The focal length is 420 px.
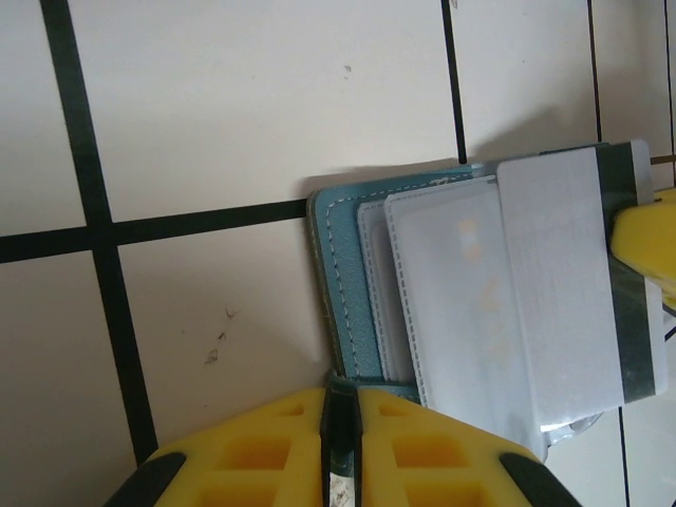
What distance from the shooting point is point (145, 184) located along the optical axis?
0.07 m

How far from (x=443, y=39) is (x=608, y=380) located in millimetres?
121

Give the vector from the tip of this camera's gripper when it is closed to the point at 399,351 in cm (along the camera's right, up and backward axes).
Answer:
(1.4, 1.2, -0.4)

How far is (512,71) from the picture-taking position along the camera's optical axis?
144mm

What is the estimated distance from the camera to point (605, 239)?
0.14m

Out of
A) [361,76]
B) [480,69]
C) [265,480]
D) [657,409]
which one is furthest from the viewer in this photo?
[657,409]

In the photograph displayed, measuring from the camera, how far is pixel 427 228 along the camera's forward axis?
0.10 m

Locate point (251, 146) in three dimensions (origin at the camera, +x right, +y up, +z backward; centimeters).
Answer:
(-1.7, 2.3, -8.7)

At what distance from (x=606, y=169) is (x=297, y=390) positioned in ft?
0.39

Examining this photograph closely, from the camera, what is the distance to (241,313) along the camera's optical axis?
85 mm

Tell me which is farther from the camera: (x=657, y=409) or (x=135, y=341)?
(x=657, y=409)

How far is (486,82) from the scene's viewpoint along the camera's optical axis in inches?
5.29

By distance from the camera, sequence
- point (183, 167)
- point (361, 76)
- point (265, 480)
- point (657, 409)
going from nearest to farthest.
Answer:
point (265, 480), point (183, 167), point (361, 76), point (657, 409)

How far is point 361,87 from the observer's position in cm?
10.4

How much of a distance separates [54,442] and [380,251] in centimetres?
7.1

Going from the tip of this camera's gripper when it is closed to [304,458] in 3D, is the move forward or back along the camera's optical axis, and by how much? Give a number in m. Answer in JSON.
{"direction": "back", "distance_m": 0.031}

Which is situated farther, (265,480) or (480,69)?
(480,69)

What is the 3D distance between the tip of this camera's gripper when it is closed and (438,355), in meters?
0.03

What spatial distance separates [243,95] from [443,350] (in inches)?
2.91

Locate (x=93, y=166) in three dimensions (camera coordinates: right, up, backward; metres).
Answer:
(-0.041, 0.015, -0.070)

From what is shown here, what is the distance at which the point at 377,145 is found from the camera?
0.11 m

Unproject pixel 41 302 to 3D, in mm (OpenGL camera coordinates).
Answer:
(-47, -7, -65)

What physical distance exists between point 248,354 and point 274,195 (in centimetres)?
3.4

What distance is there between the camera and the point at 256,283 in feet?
0.29

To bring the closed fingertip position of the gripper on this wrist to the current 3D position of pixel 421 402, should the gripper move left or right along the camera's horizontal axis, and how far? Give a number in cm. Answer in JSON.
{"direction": "right", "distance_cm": 1.9}
